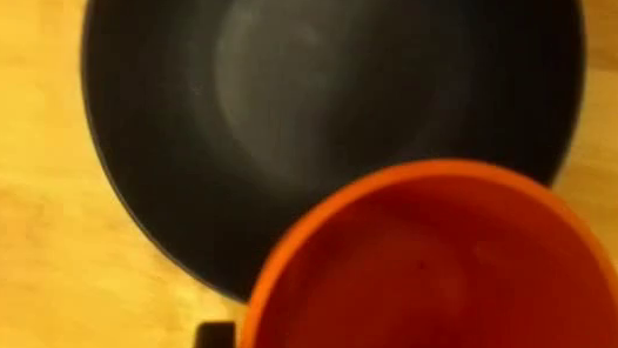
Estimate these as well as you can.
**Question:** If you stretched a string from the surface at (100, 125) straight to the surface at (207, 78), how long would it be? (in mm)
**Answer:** The surface at (207, 78) lies at a distance from the surface at (100, 125) of about 68 mm.

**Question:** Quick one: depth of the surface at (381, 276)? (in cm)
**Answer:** Measured from the camera, the surface at (381, 276) is 22.3 cm away.

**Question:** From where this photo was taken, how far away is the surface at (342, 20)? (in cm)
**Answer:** The surface at (342, 20) sits 36.0 cm from the camera.

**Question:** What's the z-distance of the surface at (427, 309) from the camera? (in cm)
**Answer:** Looking through the camera, the surface at (427, 309) is about 22.6 cm away.

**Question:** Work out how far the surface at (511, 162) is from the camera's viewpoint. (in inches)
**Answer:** From the lens, the surface at (511, 162) is about 12.9 in away.

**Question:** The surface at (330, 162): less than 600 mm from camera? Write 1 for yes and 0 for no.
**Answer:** 1

